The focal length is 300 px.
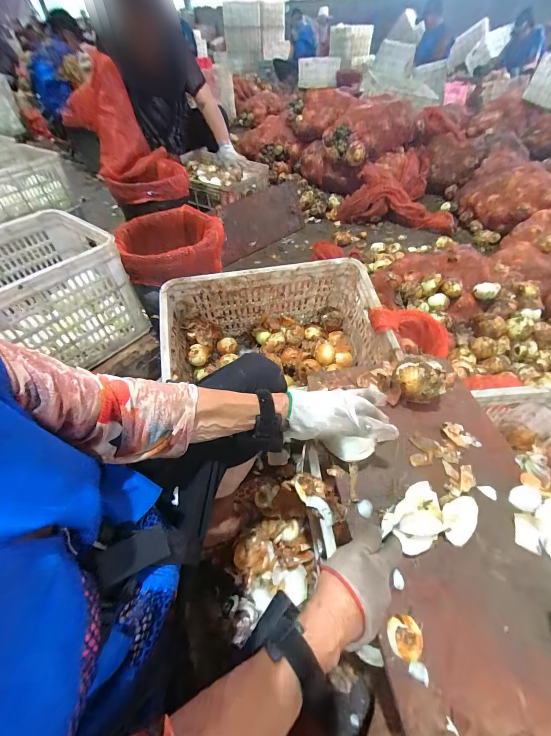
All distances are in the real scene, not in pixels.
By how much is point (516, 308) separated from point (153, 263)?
1.154m

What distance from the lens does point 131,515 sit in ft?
1.081

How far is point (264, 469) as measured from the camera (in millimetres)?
781

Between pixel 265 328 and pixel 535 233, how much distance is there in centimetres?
126.1

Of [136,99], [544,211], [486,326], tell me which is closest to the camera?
[486,326]

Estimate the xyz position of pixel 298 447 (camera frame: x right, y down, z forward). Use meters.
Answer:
(0.062, 0.212, 0.798)

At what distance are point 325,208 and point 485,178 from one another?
2.854ft

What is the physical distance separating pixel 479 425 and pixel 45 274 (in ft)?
2.977

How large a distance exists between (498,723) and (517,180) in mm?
2080

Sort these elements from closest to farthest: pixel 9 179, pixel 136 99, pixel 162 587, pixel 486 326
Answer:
pixel 162 587, pixel 486 326, pixel 9 179, pixel 136 99

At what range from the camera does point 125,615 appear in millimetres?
282

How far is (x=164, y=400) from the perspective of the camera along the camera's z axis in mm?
351

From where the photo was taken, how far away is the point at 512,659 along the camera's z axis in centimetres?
33.3

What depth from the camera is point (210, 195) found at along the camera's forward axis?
1.440 meters

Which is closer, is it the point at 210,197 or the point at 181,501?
the point at 181,501

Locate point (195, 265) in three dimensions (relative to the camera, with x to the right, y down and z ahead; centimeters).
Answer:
(-23.2, -29.7, 86.5)

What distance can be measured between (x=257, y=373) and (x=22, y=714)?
1.290 feet

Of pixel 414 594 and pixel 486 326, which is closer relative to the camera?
pixel 414 594

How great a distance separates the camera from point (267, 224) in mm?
1528

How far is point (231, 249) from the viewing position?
1497 mm

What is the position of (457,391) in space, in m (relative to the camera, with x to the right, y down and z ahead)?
(0.347, 0.045, 0.568)

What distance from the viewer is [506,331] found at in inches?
37.04
